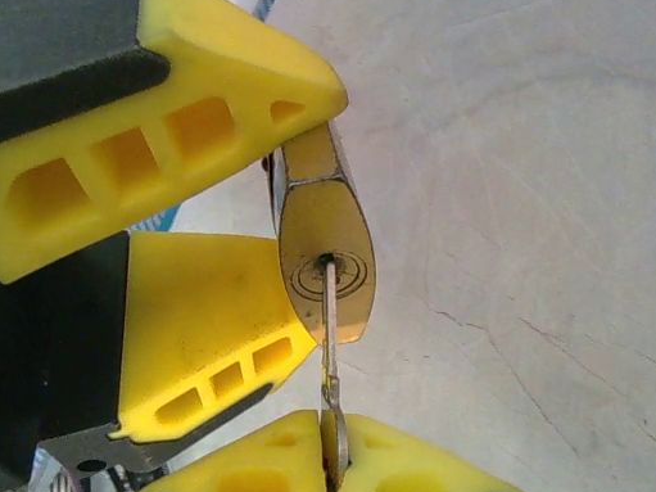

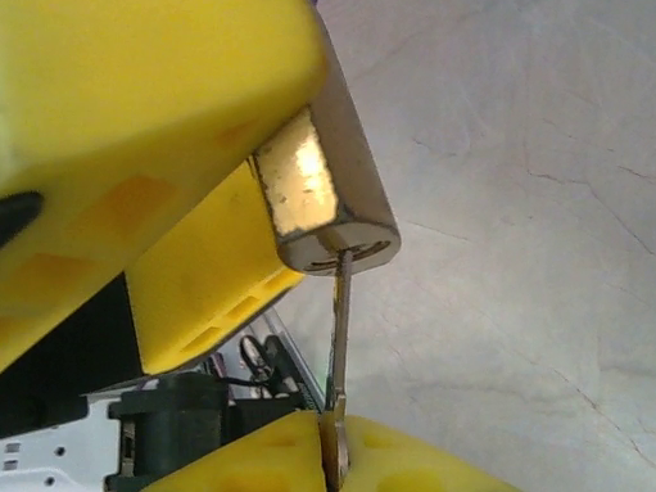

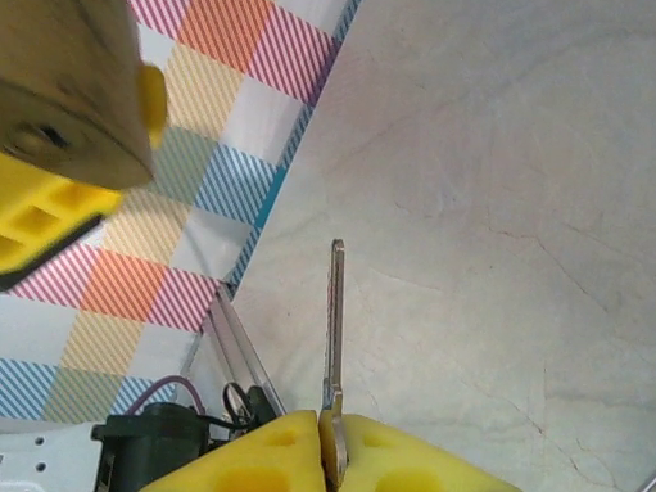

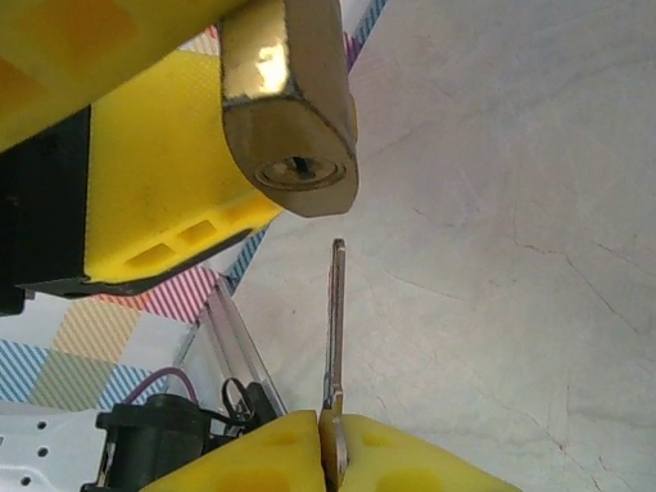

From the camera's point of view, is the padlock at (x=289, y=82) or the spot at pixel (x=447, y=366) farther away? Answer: spot at pixel (x=447, y=366)
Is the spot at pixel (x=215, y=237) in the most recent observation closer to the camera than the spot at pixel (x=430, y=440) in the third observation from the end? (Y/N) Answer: Y
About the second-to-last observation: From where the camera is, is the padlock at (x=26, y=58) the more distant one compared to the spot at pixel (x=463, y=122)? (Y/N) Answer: N
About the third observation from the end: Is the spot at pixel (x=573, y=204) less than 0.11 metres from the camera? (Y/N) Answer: N
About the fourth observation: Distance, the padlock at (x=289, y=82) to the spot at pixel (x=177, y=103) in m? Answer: 0.058
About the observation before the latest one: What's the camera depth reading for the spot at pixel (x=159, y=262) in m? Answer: 0.649
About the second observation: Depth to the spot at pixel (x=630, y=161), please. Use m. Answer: 0.226
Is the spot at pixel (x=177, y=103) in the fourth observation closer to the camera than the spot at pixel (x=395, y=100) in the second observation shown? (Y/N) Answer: Y
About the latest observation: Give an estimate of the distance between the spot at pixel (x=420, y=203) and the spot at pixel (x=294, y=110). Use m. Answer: 0.347
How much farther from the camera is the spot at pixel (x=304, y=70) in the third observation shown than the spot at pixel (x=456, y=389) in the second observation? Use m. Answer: 0.338
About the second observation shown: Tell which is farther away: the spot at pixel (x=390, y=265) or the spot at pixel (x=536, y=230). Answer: spot at pixel (x=390, y=265)
